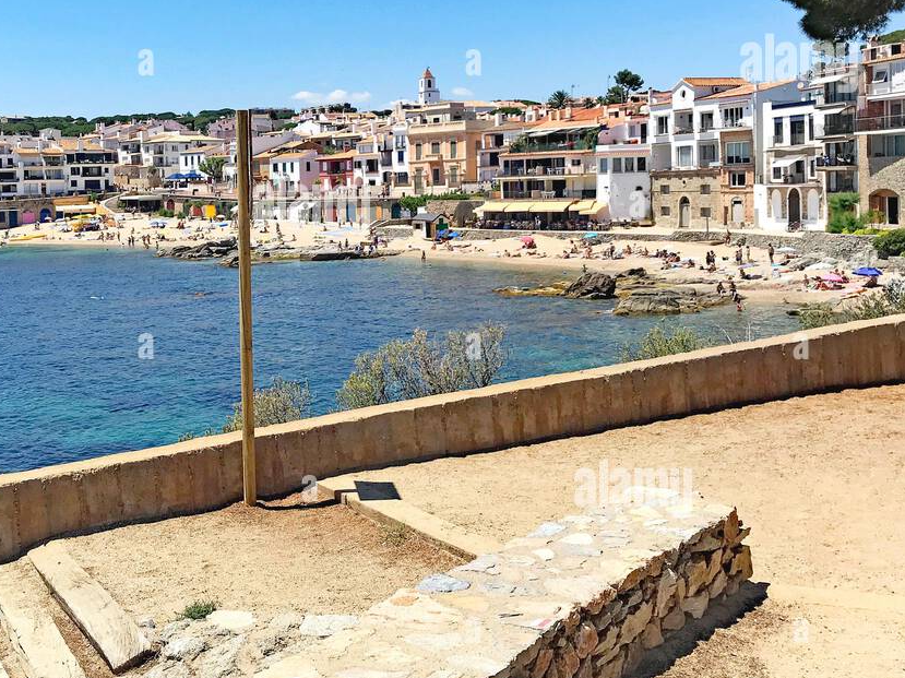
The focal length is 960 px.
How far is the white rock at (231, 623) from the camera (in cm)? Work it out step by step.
Opposite edges: (207, 620), (256, 623)
Actual span ~ 33.2 cm
Span in pixels = sqrt((256 - 207)**2 + (623 - 620)**2) = 49 px
Depth = focal length * actual span / span in pixels = 960 * 33.2 / 49 = 650.4 cm
